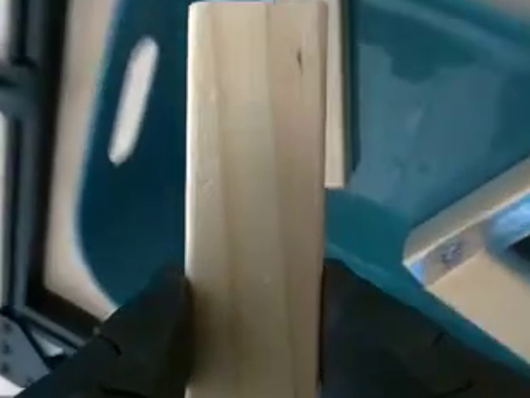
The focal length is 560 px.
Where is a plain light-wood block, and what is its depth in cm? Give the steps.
Pixel: (253, 216)
Edges: (187, 212), (322, 214)
Apparent span = √((322 − 187)² + (214 − 212)²) = 135 px
True span ≈ 2.4 cm
Depth = focal length × true span / apparent span = 560 × 2.4 / 135 = 10.0 cm
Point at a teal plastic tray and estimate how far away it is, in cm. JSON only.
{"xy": [474, 84], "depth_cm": 19.7}
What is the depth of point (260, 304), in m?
0.10
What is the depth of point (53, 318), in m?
0.34
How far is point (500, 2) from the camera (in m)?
0.19
